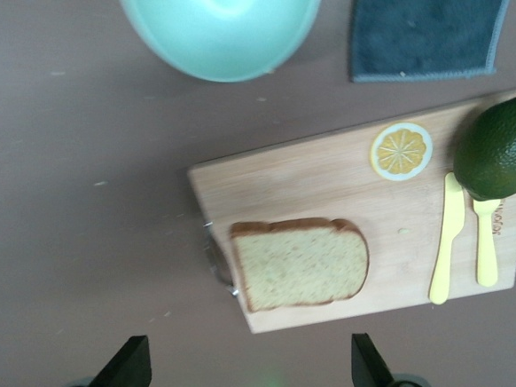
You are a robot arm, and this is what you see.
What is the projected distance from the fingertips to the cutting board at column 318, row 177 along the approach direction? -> The cutting board at column 318, row 177 is 7.4 in ahead.
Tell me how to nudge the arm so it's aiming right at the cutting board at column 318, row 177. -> 2.2 in to the right and 3.0 in up, then it's aligned.
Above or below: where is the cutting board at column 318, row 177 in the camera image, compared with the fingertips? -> In the camera image, the cutting board at column 318, row 177 is above the fingertips.
